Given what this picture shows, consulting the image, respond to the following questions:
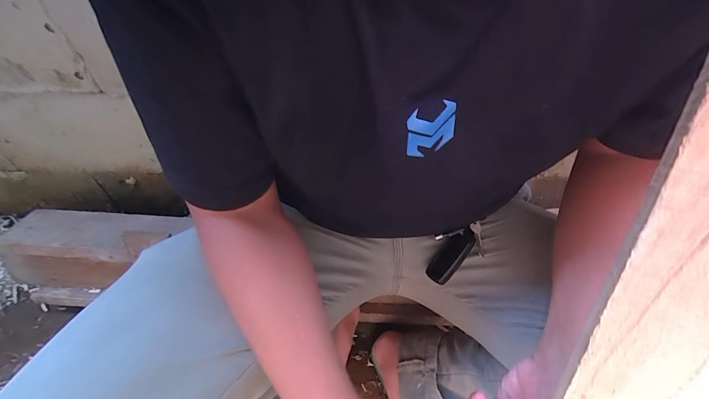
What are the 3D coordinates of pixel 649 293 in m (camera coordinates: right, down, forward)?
(0.139, 0.044, 0.150)

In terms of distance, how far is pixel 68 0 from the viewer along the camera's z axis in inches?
20.25

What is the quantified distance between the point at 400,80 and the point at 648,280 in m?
0.16

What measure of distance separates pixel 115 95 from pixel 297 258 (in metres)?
0.54

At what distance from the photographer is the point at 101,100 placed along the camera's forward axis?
561 mm

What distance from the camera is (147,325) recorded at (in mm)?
265

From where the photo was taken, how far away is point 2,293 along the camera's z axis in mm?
757

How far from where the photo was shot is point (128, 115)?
62.9 cm

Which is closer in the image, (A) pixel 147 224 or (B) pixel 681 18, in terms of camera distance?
(B) pixel 681 18

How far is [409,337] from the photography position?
0.55 meters

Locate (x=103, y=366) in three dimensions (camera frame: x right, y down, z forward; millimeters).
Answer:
(-187, 125, 238)

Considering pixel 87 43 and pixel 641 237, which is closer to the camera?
pixel 641 237

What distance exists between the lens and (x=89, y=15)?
0.55m

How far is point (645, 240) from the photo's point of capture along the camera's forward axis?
14.8cm

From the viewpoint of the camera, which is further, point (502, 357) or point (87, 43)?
point (87, 43)

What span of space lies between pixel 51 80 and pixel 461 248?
0.68 m

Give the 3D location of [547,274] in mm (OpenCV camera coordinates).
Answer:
(211, 82, 349)

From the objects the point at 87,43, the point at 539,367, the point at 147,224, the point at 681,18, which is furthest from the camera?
the point at 147,224

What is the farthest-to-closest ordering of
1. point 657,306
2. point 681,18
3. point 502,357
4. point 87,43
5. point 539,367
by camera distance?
point 87,43
point 502,357
point 539,367
point 681,18
point 657,306

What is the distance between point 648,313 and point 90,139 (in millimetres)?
817

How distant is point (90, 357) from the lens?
9.50 inches

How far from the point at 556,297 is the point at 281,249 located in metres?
0.27

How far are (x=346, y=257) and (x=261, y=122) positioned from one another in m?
0.22
